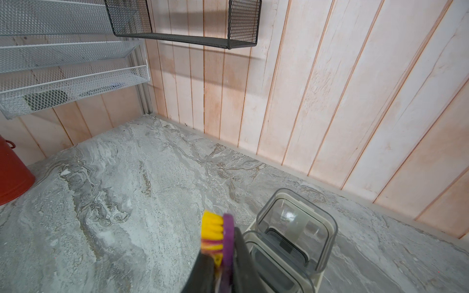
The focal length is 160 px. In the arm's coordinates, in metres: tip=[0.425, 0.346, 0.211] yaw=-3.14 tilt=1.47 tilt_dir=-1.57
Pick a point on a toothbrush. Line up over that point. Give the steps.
Toothbrush: pixel (228, 243)
Spot straight below the gripper: (226, 237)
Error right in the image ≈ 0.001 m
Error up in the image ≈ -0.011 m
Image right, in the arm's axes = (cos(yaw), sin(yaw)) = (cos(-3.14), sin(-3.14)) = (-1.000, -0.002)
Image up, in the arm's axes = (-sin(yaw), cos(yaw)) = (0.002, -1.000)
Move = error right × image right + error up × image up = 0.001 × (-1.000, -0.002) + (-0.011) × (0.002, -1.000) = (-0.001, 0.011) m
Target = tip + move = (0.425, 0.346) + (-0.001, 0.011) = (0.424, 0.357) m
Distance to move = √((-0.001)² + 0.011²) = 0.011 m
Already lined up (within 0.02 m)? 0.011 < 0.02, so yes
